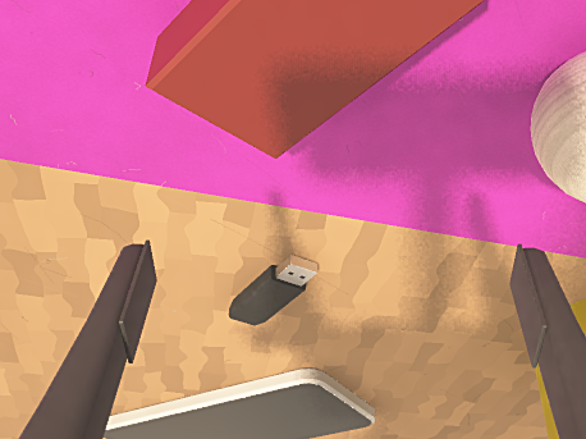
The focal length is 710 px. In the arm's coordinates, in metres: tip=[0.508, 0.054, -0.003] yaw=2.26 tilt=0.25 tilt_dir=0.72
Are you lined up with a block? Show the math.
Block: at (324, 0)
Going straight down, the gripper lands at: (333, 25)
Error right in the image ≈ -0.001 m
Error up in the image ≈ 0.008 m
Image right, in the arm's axes = (cos(yaw), sin(yaw)) = (cos(2.26), sin(2.26)) = (-0.636, 0.772)
Image up, in the arm's axes = (-sin(yaw), cos(yaw)) = (-0.772, -0.636)
Move = error right × image right + error up × image up = -0.001 × (-0.636, 0.772) + 0.008 × (-0.772, -0.636) = (-0.006, -0.006) m
Target = tip + move = (0.508, 0.054) + (-0.006, -0.006) = (0.502, 0.048) m
Distance to move = √((-0.006)² + (-0.006)²) = 0.008 m
Lined up (within 0.02 m)? 0.008 < 0.02, so yes
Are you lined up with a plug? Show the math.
Plug: at (273, 291)
Going straight down, the gripper lands at: (333, 25)
Error right in the image ≈ -0.023 m
Error up in the image ≈ -0.146 m
Image right, in the arm's axes = (cos(yaw), sin(yaw)) = (cos(2.26), sin(2.26)) = (-0.636, 0.772)
Image up, in the arm's axes = (-sin(yaw), cos(yaw)) = (-0.772, -0.636)
Move = error right × image right + error up × image up = -0.023 × (-0.636, 0.772) + (-0.146) × (-0.772, -0.636) = (0.127, 0.075) m
Target = tip + move = (0.508, 0.054) + (0.127, 0.075) = (0.635, 0.129) m
Distance to move = √(0.127² + 0.075²) = 0.147 m
Lined up (within 0.02 m)? 0.147 ≥ 0.02, so no
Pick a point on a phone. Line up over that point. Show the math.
Phone: at (243, 416)
Going straight down, the gripper lands at: (333, 25)
Error right in the image ≈ -0.046 m
Error up in the image ≈ -0.277 m
Image right, in the arm's axes = (cos(yaw), sin(yaw)) = (cos(2.26), sin(2.26)) = (-0.636, 0.772)
Image up, in the arm's axes = (-sin(yaw), cos(yaw)) = (-0.772, -0.636)
Move = error right × image right + error up × image up = -0.046 × (-0.636, 0.772) + (-0.277) × (-0.772, -0.636) = (0.243, 0.141) m
Target = tip + move = (0.508, 0.054) + (0.243, 0.141) = (0.751, 0.195) m
Distance to move = √(0.243² + 0.141²) = 0.281 m
Lined up to begin with (within 0.02 m)? 0.281 ≥ 0.02, so no
